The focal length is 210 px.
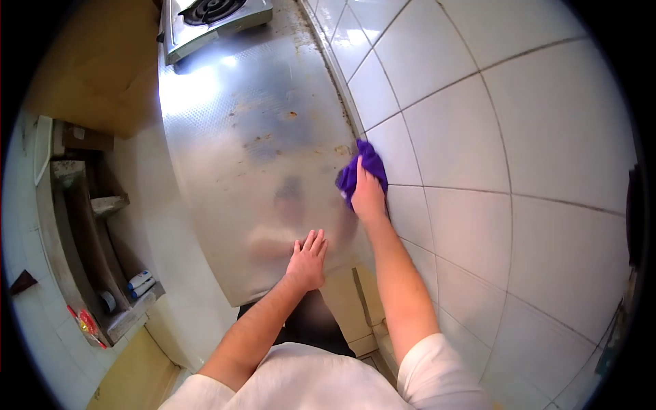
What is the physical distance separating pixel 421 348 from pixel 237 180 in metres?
0.571

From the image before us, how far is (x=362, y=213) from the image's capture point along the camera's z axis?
0.504 m

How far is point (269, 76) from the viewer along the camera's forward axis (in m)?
0.504

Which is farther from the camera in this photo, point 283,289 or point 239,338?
point 283,289

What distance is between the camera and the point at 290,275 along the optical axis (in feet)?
1.532

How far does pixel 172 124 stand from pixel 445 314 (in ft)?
3.042

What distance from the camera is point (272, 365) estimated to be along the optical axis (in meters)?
0.286

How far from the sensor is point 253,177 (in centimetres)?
56.5

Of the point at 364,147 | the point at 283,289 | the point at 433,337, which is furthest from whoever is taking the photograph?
the point at 364,147

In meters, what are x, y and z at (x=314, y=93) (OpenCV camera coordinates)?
(-0.023, -0.353, 0.529)

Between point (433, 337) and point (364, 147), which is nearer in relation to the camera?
point (433, 337)

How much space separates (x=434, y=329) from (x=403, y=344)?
63 millimetres

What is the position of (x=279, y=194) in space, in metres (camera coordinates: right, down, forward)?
(-0.225, -0.113, 1.080)

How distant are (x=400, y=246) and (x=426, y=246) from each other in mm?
63

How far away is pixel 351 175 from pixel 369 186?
6.5cm

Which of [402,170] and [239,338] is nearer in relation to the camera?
[239,338]

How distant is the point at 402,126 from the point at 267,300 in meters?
0.428

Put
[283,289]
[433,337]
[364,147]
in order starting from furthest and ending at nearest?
1. [364,147]
2. [283,289]
3. [433,337]

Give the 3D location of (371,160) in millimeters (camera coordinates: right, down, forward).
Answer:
(120, -138, 500)

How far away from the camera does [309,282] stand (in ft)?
1.546

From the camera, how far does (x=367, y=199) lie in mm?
504

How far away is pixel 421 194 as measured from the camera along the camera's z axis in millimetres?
391

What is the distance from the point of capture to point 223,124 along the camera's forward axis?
0.508 m
